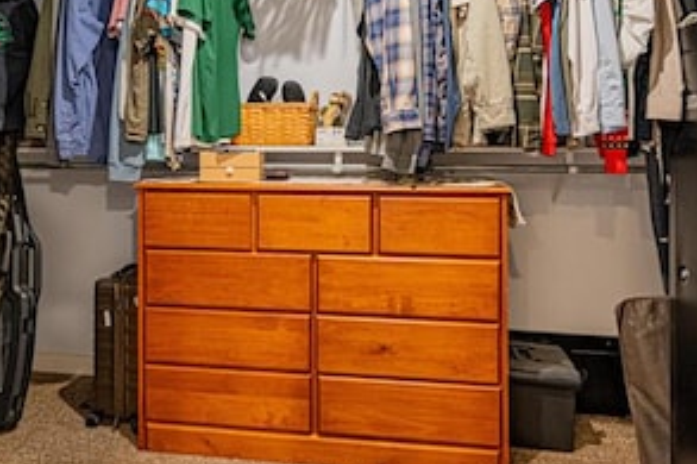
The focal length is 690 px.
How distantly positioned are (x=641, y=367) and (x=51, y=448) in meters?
2.01

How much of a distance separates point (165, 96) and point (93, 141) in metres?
0.34

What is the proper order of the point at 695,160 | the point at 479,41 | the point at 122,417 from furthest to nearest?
the point at 122,417
the point at 479,41
the point at 695,160

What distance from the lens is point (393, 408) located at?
91.3 inches

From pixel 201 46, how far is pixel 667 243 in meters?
1.79

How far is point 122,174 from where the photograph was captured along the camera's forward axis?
8.38ft

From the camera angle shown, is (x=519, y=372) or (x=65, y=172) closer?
(x=519, y=372)

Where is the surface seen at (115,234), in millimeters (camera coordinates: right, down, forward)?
(-1066, 0, 3089)

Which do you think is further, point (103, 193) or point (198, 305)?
point (103, 193)

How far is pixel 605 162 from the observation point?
2.45 meters

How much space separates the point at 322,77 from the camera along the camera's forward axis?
2877mm

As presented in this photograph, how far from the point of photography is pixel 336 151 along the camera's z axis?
254 centimetres

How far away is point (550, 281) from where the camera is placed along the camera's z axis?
2899mm

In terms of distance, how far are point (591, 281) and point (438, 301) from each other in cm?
94

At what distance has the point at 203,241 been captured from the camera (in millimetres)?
2337

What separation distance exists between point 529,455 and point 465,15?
4.93ft

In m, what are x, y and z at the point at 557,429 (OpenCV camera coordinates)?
(0.70, 0.65, 2.53)

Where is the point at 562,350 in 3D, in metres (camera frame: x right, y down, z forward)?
(0.79, 0.42, 2.73)

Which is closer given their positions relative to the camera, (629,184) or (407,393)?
(407,393)

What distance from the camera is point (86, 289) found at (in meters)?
3.16

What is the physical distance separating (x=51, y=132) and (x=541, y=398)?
6.60 feet

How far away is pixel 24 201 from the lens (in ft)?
9.30

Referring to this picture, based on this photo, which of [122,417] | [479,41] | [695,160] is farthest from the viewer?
[122,417]
